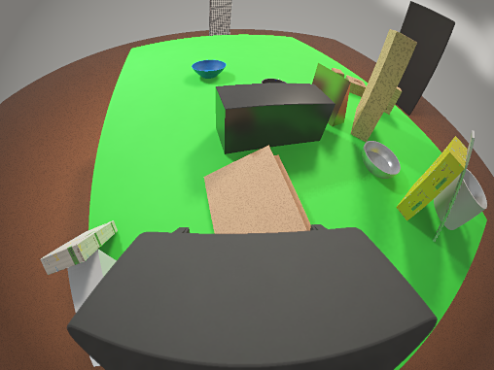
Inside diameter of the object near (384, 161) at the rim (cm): 7.9 cm
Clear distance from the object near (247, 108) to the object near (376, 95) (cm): 9.0 cm
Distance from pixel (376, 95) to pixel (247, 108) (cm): 24.6 cm
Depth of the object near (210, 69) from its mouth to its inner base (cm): 2.4 cm
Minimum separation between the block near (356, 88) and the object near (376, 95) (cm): 10.2 cm
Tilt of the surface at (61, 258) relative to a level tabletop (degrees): 38 deg
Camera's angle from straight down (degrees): 36 deg
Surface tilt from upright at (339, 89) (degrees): 0 deg
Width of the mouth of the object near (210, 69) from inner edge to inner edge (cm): 8.7 cm
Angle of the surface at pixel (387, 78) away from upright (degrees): 0 deg
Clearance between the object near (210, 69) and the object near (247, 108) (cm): 19.0 cm
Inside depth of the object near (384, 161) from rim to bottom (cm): 2.0 cm
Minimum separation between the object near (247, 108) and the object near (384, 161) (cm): 7.9 cm
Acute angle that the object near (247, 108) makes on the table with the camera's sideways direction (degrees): 17 deg
